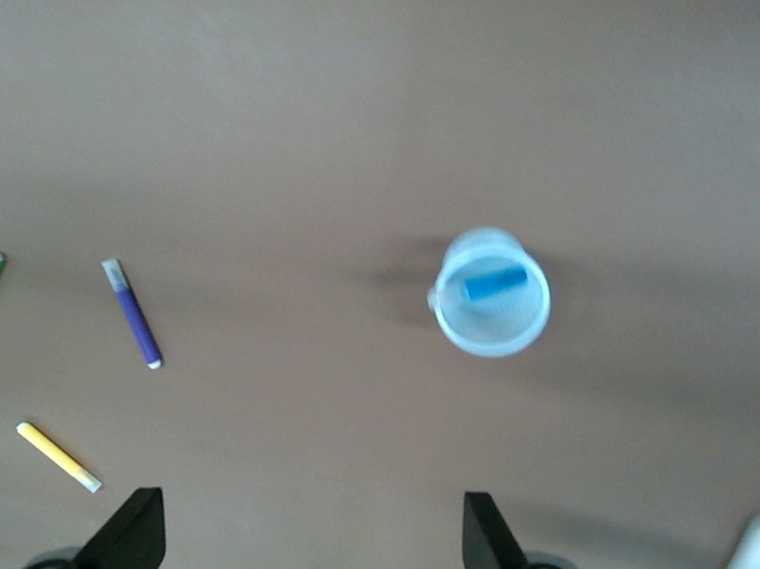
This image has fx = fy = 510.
Euclidean distance to the blue marker at pixel (478,289) from fingertips:
30.7 cm
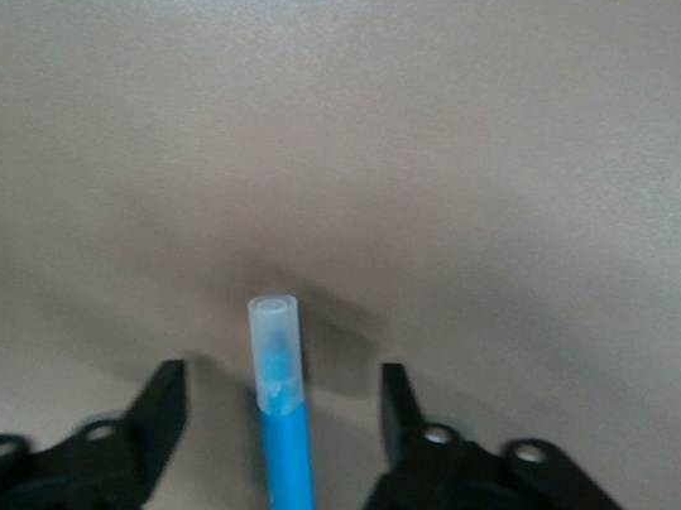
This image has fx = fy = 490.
Euclidean distance to the blue marker at pixel (272,313) from fingertips:
2.8 cm
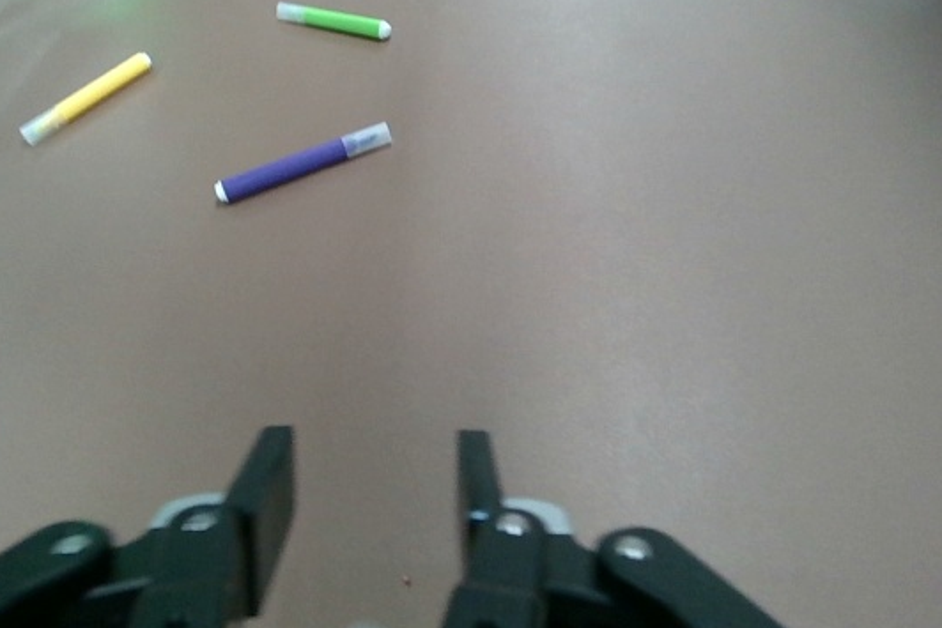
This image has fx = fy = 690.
Euclidean distance to the marker at pixel (239,186) from fingertips:
35.4 cm
